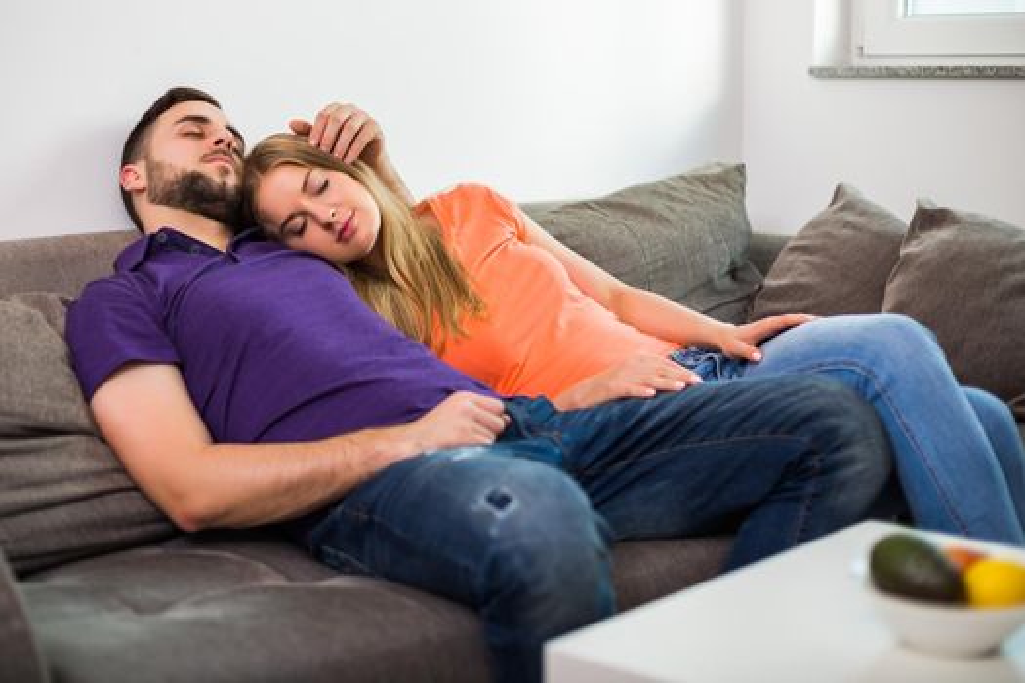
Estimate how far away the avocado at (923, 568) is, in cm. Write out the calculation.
Edges: (868, 561), (963, 580)
Real span ≈ 9.6 cm
Span in pixels = √((963 − 868)² + (580 − 561)²) = 97 px
Focal length ≈ 1670 px
Distance = focal length × real span / span in pixels = 1670 × 9.6 / 97 = 165.3 cm
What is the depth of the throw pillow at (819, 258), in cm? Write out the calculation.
Edges: (752, 316), (905, 224)
Real span ≈ 34.0 cm
Span in pixels = √((905 − 752)² + (316 − 224)²) = 179 px
Distance = focal length × real span / span in pixels = 1670 × 34.0 / 179 = 317.2 cm
